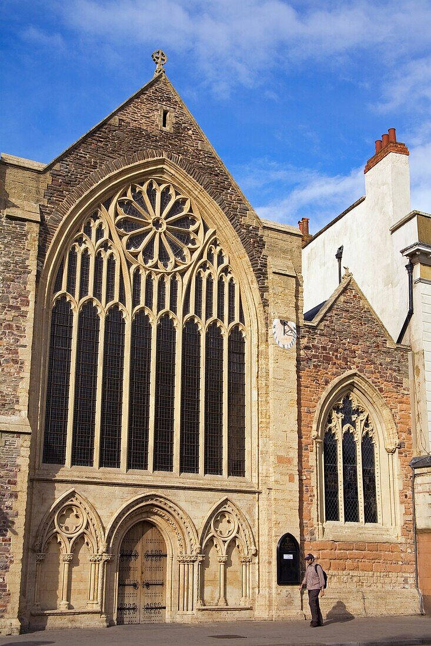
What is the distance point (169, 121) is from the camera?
20.8 m

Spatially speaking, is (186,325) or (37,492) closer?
(37,492)

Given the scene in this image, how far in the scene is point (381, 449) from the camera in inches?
846

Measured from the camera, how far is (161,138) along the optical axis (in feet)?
67.3

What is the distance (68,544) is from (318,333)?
8.58 meters

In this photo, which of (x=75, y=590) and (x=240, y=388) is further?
(x=240, y=388)

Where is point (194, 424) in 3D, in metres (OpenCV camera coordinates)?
(-0.50, 2.47, 19.11)

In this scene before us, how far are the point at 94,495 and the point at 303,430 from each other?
5.70 m

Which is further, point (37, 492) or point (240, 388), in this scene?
point (240, 388)

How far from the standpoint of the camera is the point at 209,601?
18.1 m

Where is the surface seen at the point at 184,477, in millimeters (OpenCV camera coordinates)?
(-735, 3638, 18594)

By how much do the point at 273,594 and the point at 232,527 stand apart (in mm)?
1777

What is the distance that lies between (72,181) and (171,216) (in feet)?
9.22

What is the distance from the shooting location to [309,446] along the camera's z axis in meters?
20.1

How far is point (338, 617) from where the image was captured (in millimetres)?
18938

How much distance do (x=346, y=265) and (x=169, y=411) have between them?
1124 cm

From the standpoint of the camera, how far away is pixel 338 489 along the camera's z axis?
20.5m

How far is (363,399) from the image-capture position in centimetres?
2169

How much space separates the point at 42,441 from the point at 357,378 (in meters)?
8.91

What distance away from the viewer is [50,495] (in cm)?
1683

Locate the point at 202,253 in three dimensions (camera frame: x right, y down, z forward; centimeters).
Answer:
(-34, -181, 2050)
